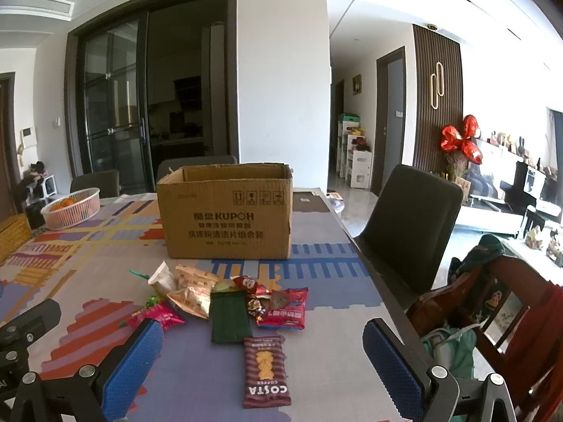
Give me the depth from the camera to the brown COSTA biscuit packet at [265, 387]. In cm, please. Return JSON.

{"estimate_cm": 21.6}

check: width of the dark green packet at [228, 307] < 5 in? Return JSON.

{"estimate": true}

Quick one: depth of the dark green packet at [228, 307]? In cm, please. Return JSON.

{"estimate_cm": 32.1}

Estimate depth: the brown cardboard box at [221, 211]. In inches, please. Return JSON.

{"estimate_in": 15.6}

